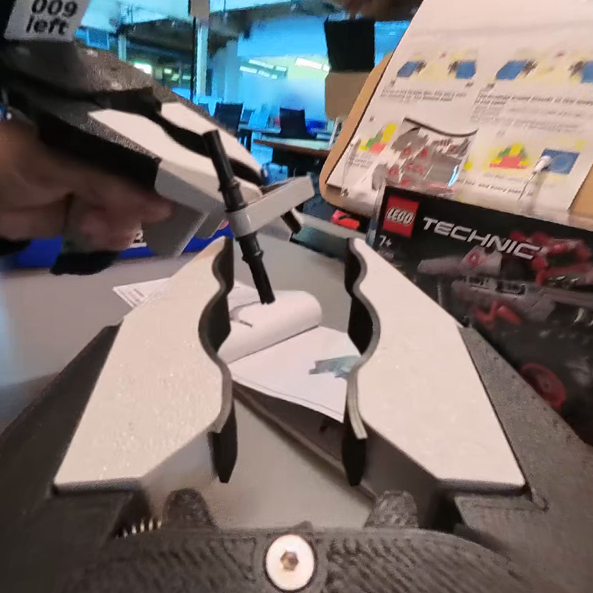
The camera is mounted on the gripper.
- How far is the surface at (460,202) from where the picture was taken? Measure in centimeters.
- Close to 31.6 centimeters.
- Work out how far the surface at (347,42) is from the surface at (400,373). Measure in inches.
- They're about 86.7 inches apart.
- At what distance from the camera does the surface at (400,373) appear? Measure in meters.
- Depth: 0.082 meters.
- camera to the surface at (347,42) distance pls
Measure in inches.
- 74.8 inches from the camera.
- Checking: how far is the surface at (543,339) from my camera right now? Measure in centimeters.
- The surface at (543,339) sits about 29.4 centimeters away.
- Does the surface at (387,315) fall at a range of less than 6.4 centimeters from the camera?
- no
